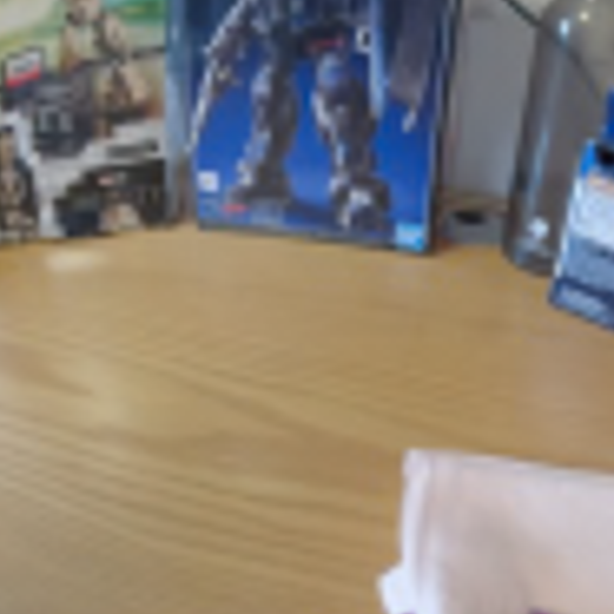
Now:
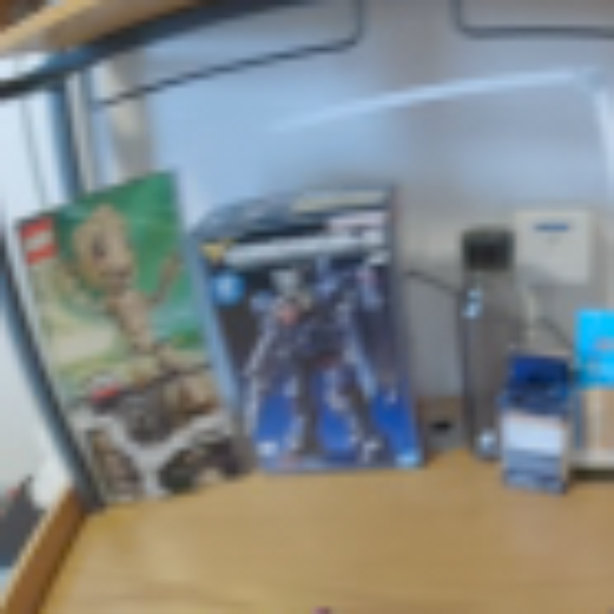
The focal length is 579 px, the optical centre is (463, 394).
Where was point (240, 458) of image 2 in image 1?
[173, 195]
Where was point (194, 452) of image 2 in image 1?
[111, 175]
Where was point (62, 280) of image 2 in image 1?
out of view
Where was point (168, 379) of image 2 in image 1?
[103, 63]
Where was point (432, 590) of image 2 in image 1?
[391, 430]
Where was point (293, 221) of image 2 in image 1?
out of view
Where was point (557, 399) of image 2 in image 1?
out of view
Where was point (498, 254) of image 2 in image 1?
out of view
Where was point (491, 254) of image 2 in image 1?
out of view
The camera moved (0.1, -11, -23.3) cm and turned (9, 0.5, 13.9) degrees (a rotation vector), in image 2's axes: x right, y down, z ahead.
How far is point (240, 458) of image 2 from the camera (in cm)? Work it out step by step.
Same point in image 1: (173, 195)
Lens distortion: too large to triangulate
Depth ≈ 64.8 cm
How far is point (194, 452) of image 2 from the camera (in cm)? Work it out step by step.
Same point in image 1: (111, 175)
Lens distortion: too large to triangulate
Depth ≈ 62.2 cm
